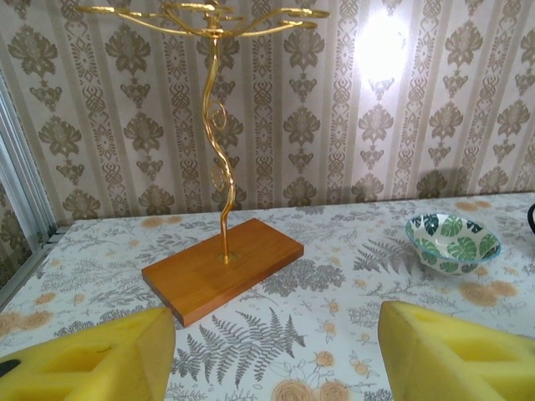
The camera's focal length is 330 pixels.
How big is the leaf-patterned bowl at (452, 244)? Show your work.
Physical size ≈ 11.6 cm
Edges: (414, 244), (500, 244)
Size in the image = 500 - 414 = 86 px
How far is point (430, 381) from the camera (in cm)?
6.4
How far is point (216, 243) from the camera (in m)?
0.514
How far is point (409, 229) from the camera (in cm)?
48.4
